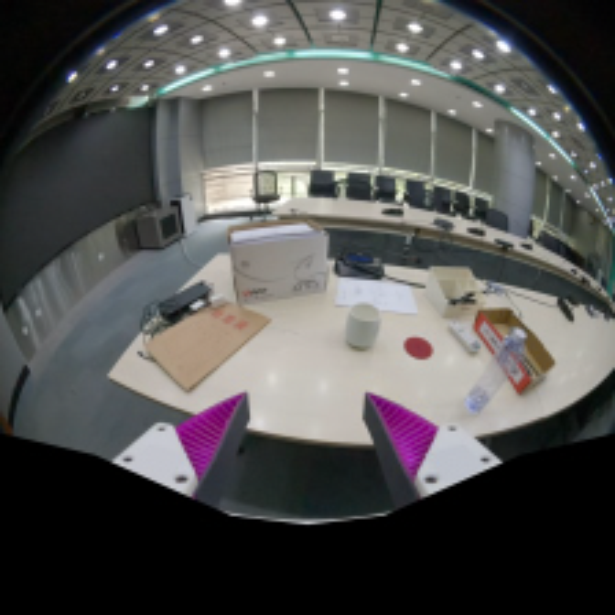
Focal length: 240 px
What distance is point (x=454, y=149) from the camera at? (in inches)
162.7
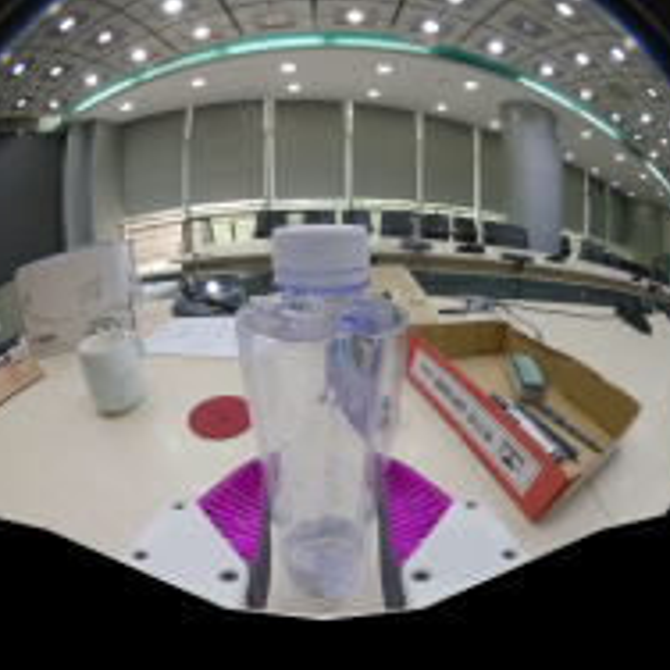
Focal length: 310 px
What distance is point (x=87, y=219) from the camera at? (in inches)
125.3
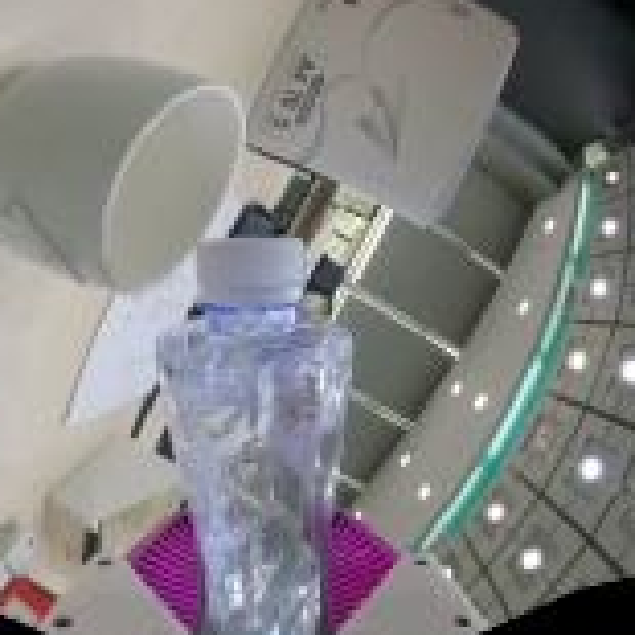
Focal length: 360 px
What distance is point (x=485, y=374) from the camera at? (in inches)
157.5
